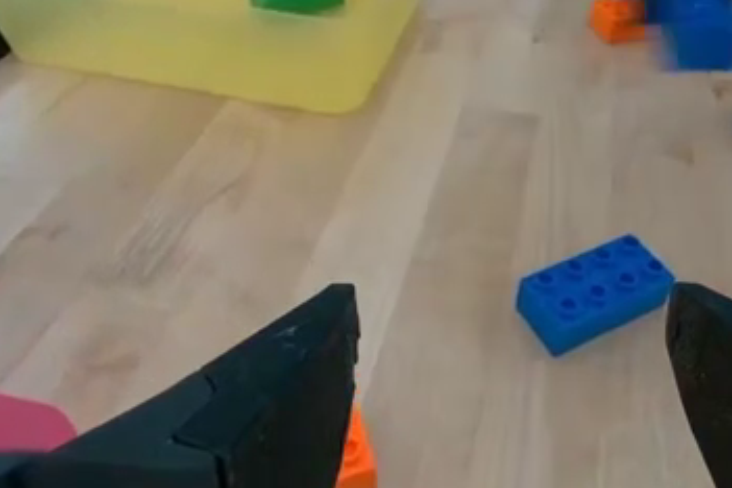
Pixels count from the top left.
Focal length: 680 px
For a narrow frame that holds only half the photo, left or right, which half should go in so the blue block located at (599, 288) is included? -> right
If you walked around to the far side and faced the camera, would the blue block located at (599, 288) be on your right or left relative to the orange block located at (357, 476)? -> left
